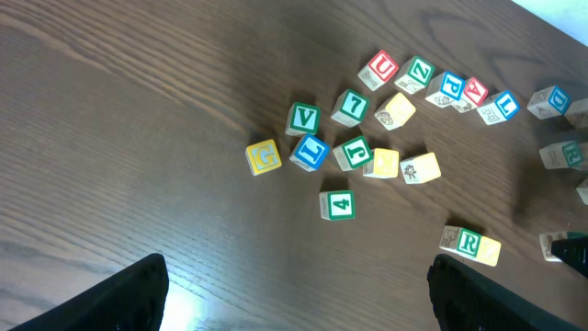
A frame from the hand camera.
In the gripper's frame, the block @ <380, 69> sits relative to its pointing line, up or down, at 2.0 cm up.
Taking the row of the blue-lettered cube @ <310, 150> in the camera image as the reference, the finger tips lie below it.
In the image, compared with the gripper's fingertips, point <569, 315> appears lower.
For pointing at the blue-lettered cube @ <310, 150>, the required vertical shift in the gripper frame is down.
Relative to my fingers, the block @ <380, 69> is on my right.
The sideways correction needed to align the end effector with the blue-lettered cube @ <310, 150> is 1.6 cm right.
